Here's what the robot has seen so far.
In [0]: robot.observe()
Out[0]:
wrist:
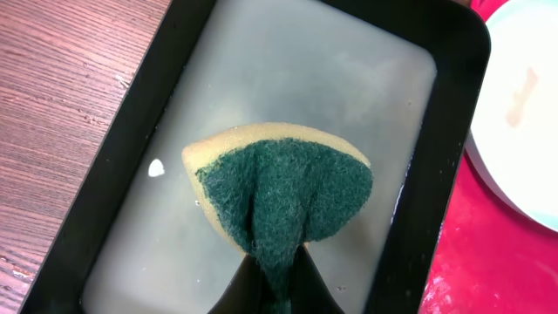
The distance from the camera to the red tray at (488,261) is 20.1cm.
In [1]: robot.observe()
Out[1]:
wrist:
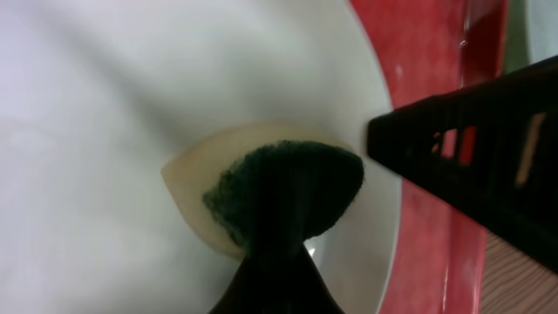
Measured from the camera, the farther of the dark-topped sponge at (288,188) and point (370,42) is point (370,42).
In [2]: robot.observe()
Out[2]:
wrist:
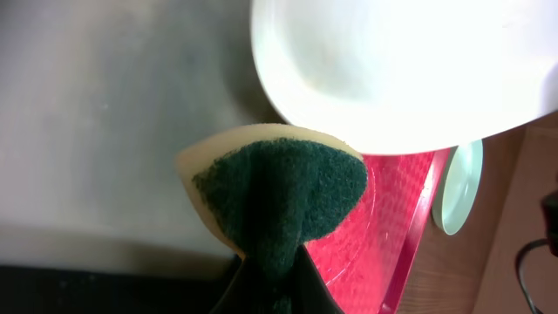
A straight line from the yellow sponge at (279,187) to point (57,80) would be 11.6cm long.
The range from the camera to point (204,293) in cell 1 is 9.8cm.
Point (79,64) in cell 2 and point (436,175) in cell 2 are 43.5cm apart.
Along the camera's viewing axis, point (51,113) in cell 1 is 6.9cm out.
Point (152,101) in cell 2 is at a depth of 15.1cm.
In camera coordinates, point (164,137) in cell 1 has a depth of 8.2cm.
